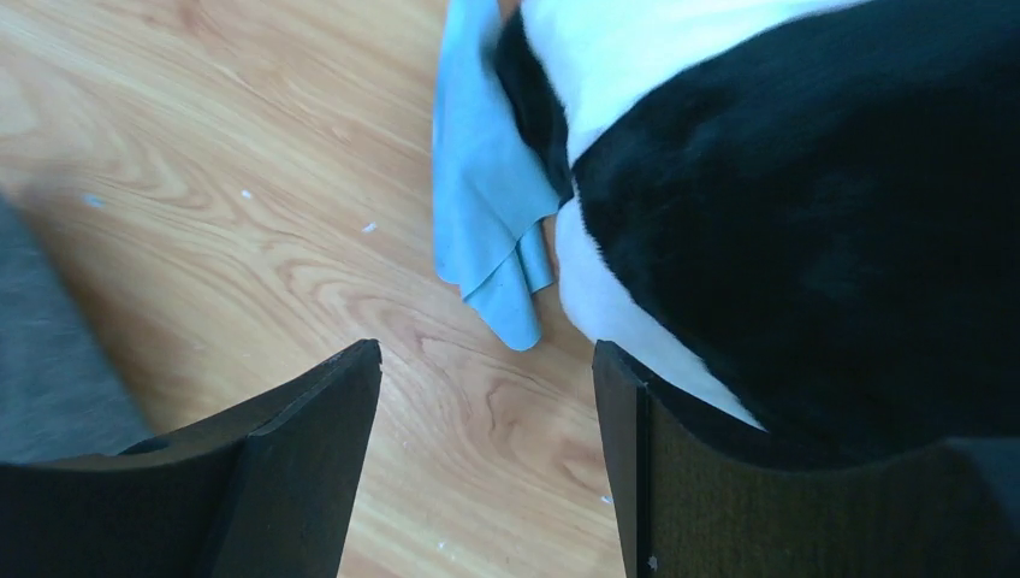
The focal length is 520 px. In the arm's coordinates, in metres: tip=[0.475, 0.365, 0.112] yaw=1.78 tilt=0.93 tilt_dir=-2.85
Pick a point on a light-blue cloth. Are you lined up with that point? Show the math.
Light-blue cloth: pixel (481, 205)
Where the gripper would land if lowered vertically: (511, 342)
Offset right in the picture ≈ -0.011 m
Offset up in the picture ≈ 0.056 m
Picture right, in the arm's axes = (cos(yaw), sin(yaw)) = (cos(1.78), sin(1.78)) = (-0.208, 0.978)
Picture up, in the arm's axes = (-sin(yaw), cos(yaw)) = (-0.978, -0.208)
Move = offset right × picture right + offset up × picture up = -0.011 × (-0.208, 0.978) + 0.056 × (-0.978, -0.208) = (-0.052, -0.022) m
New position = tip + move = (0.475, 0.365) + (-0.052, -0.022) = (0.423, 0.343) m
Distance to move = √((-0.052)² + (-0.022)²) = 0.056 m
Lined up (within 0.02 m)? 0.056 ≥ 0.02, so no
